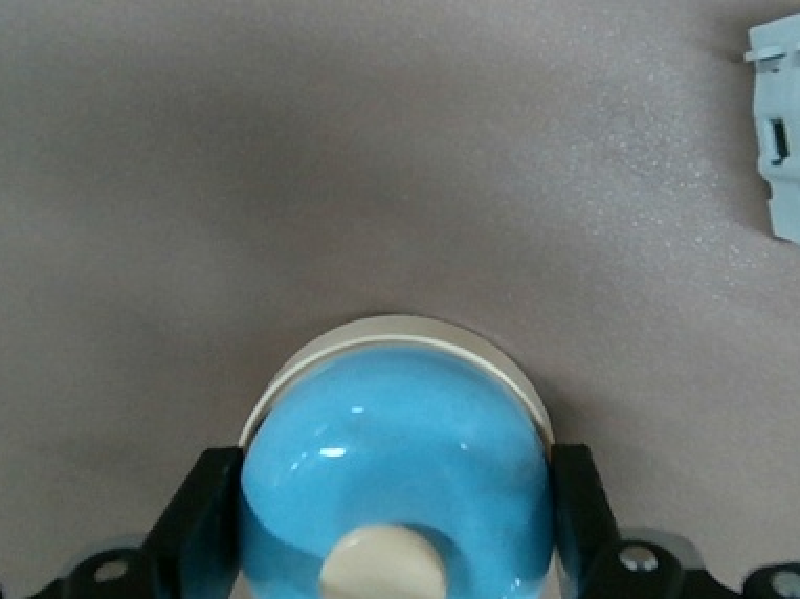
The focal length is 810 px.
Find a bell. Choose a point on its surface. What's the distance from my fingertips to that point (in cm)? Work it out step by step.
Where the fingertips would meet: pixel (395, 482), depth ≈ 16.4 cm
Bell: pixel (394, 520), depth ≈ 12.8 cm
Ahead = object depth − fingertip depth = 12.8 − 16.4 = -3.6 cm
Right of the fingertips ≈ 0.2 cm
Down from the fingertips ≈ -0.7 cm
Total distance = √(ahead² + right² + down²) = √((-3.6)² + 0.2² + (-0.7)²) = 3.7 cm
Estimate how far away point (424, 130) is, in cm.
15.8
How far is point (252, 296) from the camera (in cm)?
16.0
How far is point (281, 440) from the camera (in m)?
0.137
